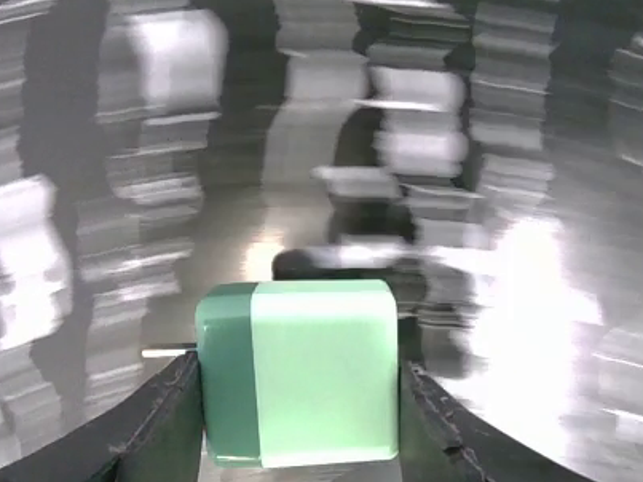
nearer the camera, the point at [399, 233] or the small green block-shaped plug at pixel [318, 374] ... the small green block-shaped plug at pixel [318, 374]
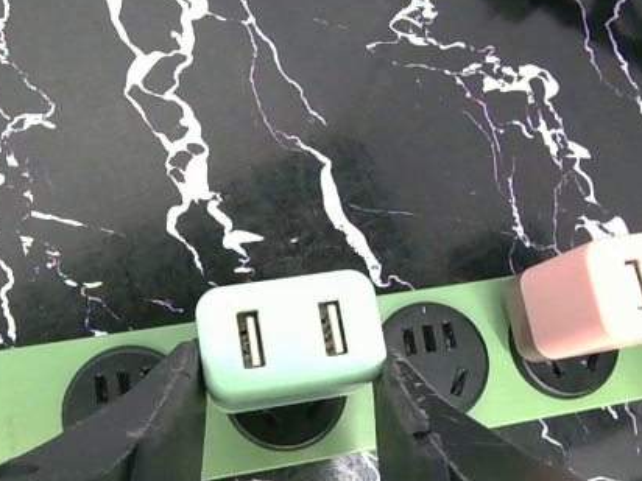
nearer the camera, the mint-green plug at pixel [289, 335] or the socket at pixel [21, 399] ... the mint-green plug
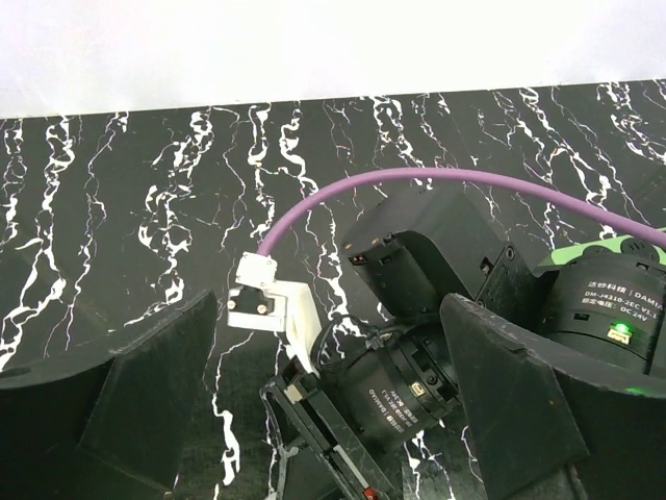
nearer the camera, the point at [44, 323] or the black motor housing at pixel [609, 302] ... the black motor housing at pixel [609, 302]
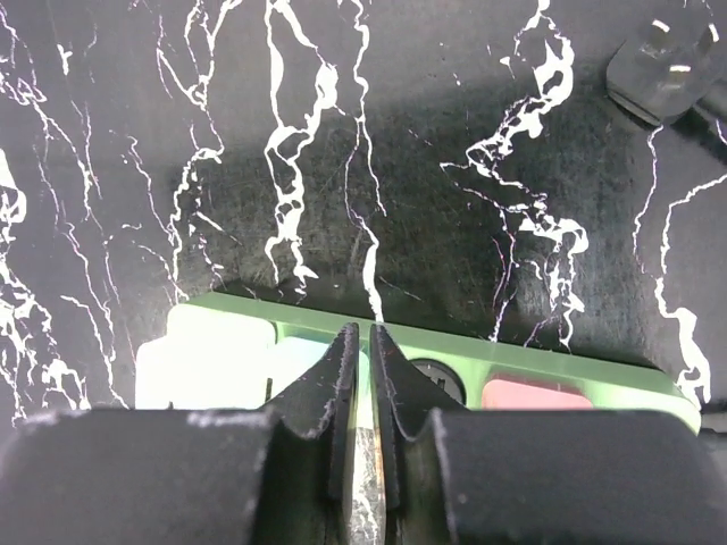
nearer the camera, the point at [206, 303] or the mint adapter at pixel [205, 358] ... the mint adapter at pixel [205, 358]
